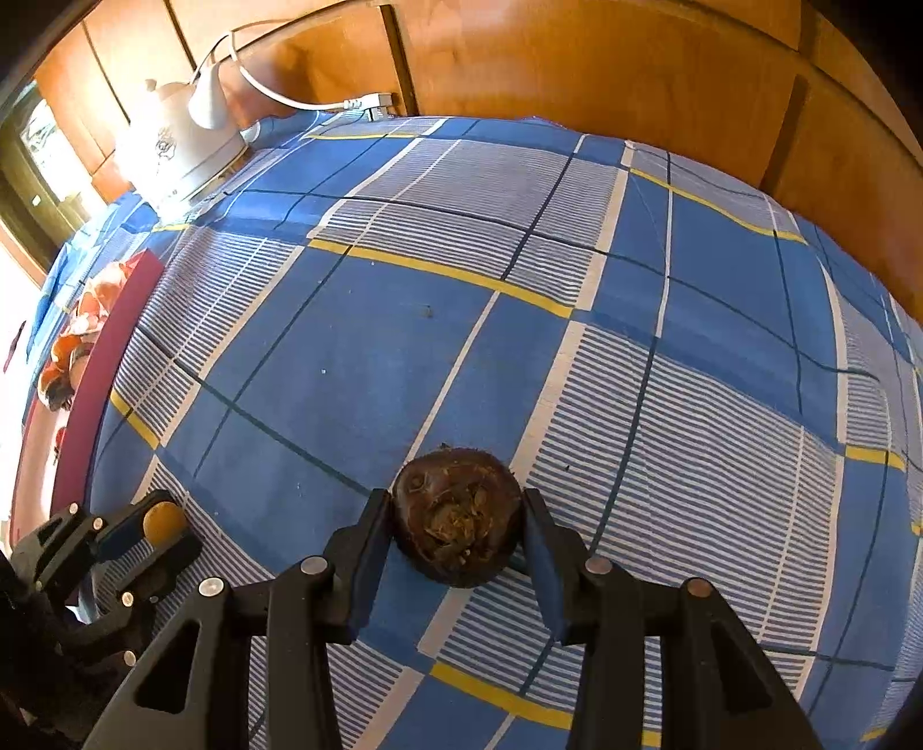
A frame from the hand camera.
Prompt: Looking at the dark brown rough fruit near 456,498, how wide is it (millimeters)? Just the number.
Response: 40

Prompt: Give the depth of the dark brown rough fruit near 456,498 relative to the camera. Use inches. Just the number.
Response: 4

